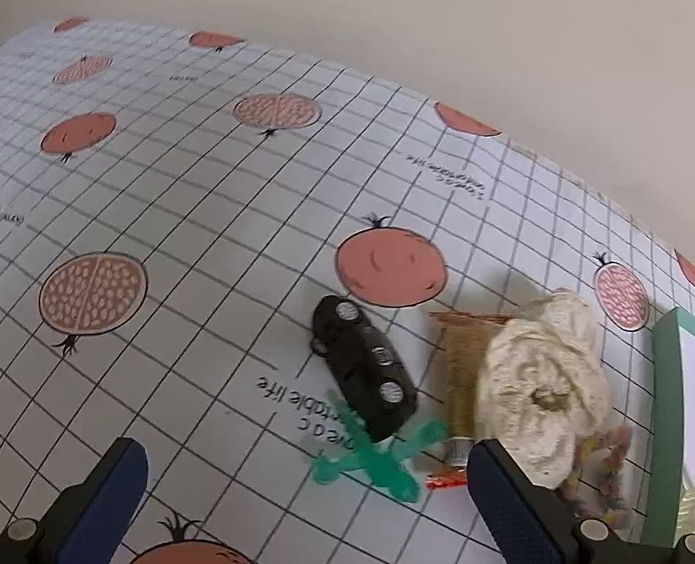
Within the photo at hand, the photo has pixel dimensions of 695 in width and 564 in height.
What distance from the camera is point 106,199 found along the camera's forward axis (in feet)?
0.839

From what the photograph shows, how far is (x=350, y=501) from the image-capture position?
17.7 centimetres

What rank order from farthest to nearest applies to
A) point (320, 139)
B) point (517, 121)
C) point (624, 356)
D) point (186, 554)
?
point (517, 121), point (320, 139), point (624, 356), point (186, 554)

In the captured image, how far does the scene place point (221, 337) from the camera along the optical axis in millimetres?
213

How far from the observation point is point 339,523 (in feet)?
0.556

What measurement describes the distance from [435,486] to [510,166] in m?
0.281

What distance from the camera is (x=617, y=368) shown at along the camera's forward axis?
0.246 meters

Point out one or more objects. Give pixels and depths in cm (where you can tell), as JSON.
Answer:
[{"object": "black toy car", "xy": [365, 368], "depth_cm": 18.7}, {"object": "cream lace scrunchie", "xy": [545, 384]}, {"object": "pomegranate-print grid cloth", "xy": [102, 281], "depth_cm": 22.0}]

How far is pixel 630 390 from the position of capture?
239 millimetres

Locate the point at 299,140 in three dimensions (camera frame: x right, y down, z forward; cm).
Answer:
(-3.6, -11.3, 31.6)

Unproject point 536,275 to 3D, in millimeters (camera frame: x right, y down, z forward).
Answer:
(135, -7, 277)

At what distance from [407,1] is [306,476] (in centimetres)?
42.6

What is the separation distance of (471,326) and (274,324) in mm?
106

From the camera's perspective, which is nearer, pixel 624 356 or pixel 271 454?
pixel 271 454

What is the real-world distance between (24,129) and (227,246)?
10.89 inches

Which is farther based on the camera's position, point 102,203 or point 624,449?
point 102,203

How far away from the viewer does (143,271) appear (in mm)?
228

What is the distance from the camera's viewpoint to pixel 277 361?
0.691 ft
